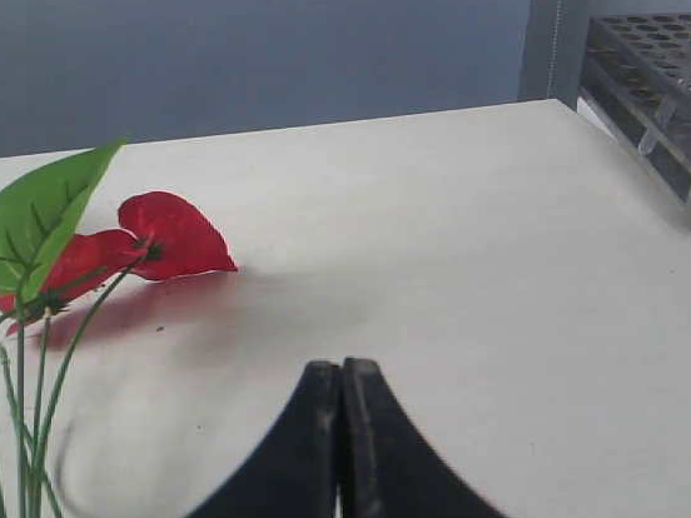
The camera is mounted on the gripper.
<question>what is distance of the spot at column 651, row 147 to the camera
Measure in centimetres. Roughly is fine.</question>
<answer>~54 cm</answer>
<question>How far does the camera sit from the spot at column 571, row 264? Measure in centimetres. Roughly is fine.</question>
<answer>~46 cm</answer>
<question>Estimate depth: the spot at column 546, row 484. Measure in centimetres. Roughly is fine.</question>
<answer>~31 cm</answer>
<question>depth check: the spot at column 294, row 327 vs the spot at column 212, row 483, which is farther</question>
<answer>the spot at column 294, row 327</answer>
